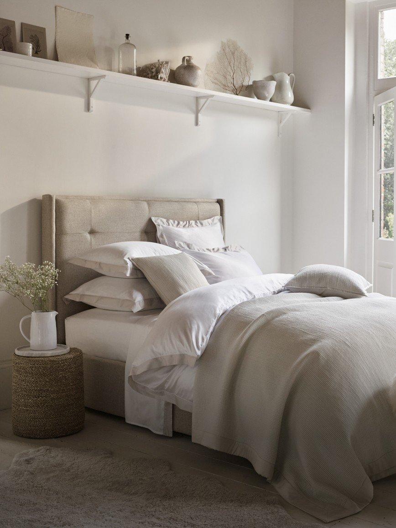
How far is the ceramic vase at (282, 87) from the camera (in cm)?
464.1
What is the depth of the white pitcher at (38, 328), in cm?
279.1
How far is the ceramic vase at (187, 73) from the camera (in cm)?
384.0
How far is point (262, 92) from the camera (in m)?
4.418
